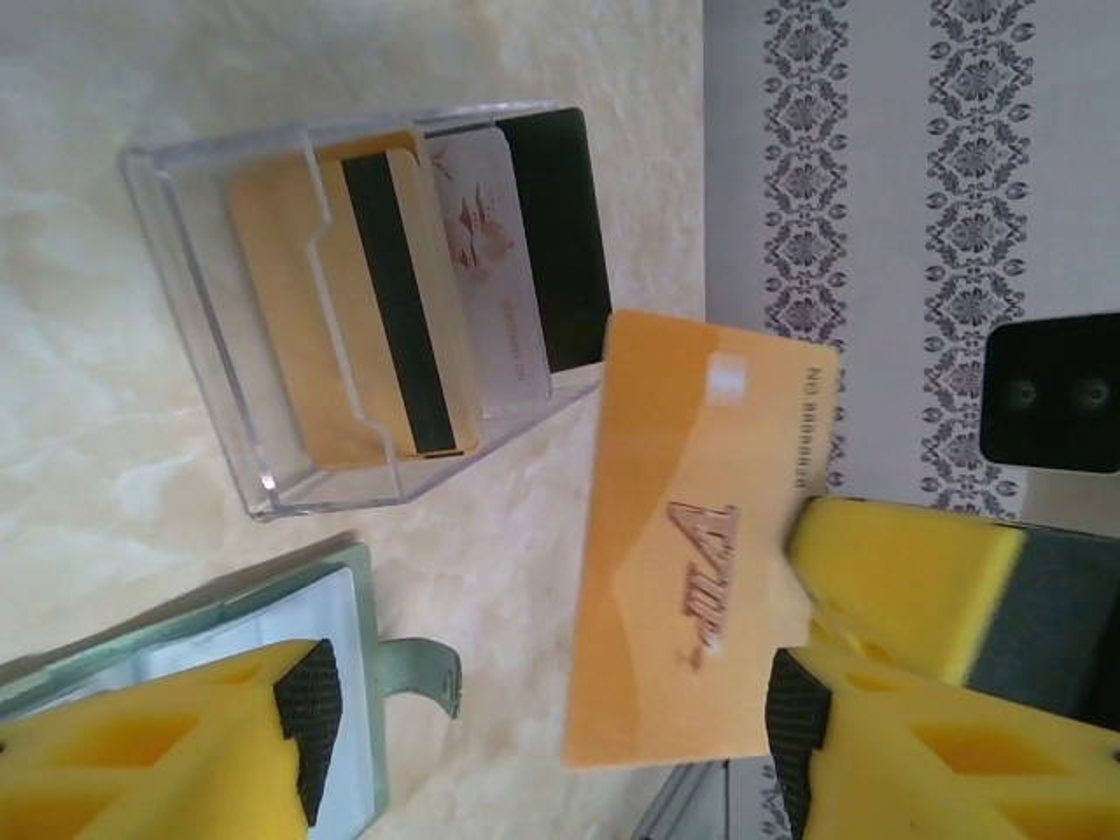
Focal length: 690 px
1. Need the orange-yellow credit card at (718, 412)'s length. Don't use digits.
eight centimetres
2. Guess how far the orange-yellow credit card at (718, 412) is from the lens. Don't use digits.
thirteen centimetres
